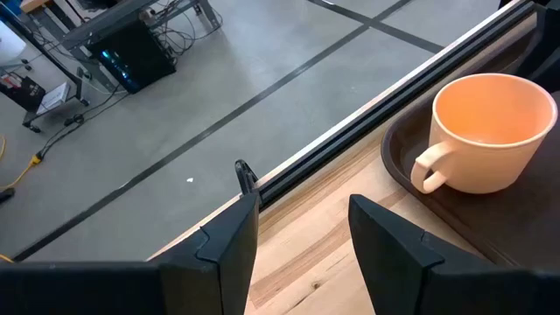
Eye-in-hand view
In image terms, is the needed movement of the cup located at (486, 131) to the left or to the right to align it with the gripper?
left

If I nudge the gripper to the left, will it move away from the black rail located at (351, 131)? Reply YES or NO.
YES

